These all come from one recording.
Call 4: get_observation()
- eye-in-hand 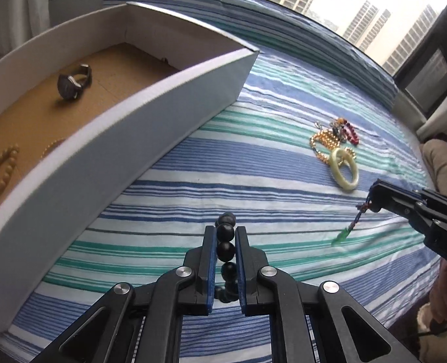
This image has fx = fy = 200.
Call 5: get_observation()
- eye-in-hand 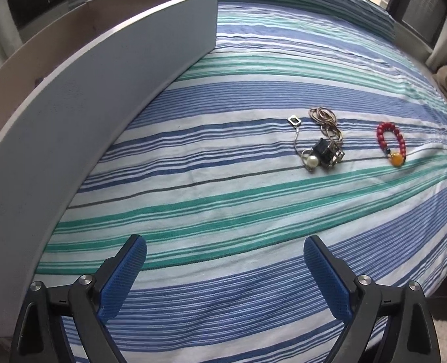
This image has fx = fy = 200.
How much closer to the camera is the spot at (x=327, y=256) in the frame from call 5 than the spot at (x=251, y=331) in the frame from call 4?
87 mm

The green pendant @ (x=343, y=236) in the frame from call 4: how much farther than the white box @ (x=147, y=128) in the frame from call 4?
99 mm

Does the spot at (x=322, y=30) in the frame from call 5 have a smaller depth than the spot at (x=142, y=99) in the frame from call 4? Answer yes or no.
No

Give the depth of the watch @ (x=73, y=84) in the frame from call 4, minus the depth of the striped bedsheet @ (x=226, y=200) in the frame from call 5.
48 mm

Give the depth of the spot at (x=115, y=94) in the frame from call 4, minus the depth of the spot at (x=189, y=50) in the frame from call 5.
44 mm

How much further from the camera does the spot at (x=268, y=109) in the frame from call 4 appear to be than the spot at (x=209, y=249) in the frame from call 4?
263 mm

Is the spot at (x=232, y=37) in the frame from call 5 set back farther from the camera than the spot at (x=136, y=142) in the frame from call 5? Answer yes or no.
Yes

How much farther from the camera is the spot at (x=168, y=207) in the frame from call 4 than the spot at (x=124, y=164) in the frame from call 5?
38 mm

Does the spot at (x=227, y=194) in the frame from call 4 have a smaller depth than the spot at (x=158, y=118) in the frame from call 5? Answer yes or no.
No

